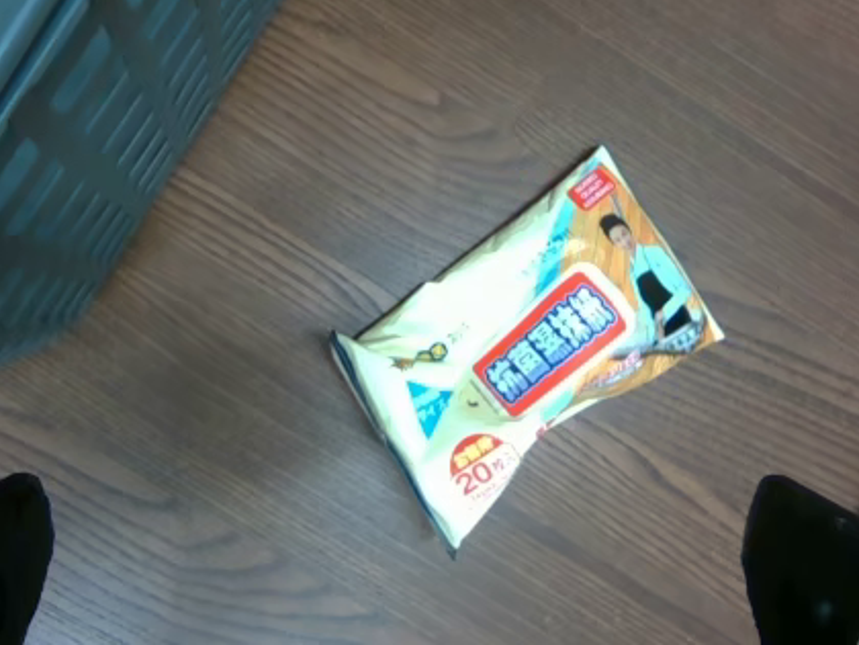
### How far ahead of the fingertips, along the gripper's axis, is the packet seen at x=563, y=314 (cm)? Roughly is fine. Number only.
25

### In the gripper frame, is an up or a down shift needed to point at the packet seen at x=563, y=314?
down

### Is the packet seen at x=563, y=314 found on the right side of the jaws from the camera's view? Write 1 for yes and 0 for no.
1

